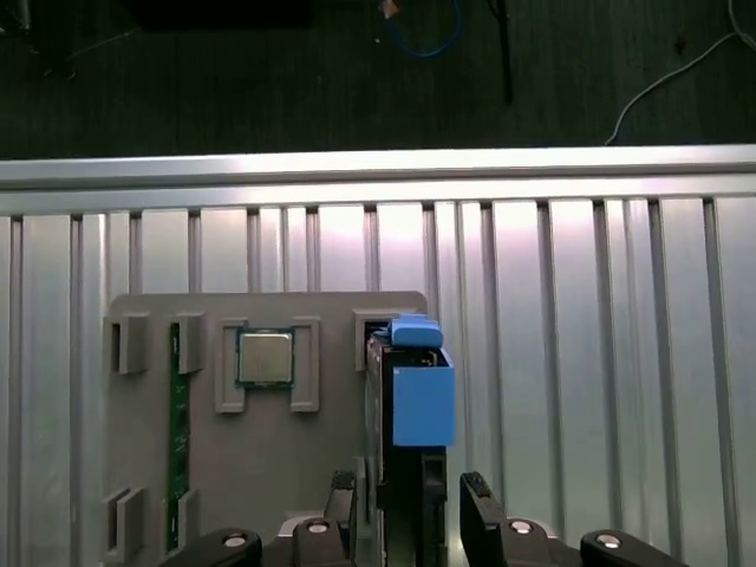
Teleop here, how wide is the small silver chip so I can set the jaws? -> Somewhere near 0.033 m.
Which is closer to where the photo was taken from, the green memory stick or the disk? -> The disk sits closer.
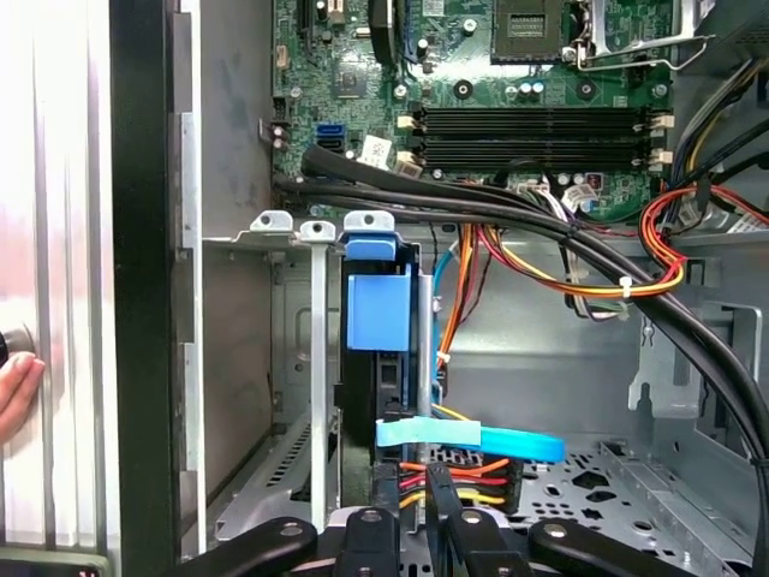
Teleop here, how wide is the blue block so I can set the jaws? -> Somewhere near 0.022 m.
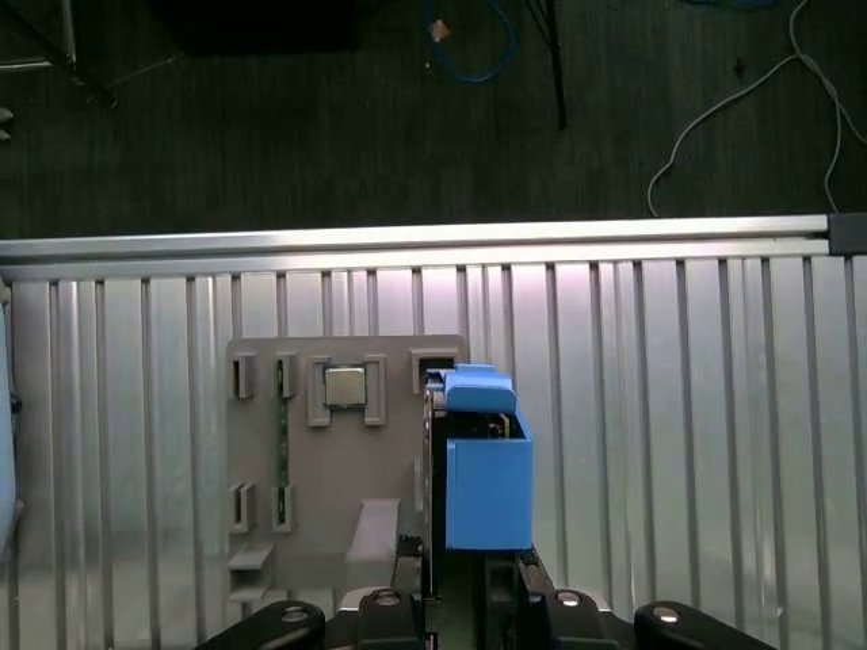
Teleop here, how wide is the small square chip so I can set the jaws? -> Somewhere near 0.033 m.
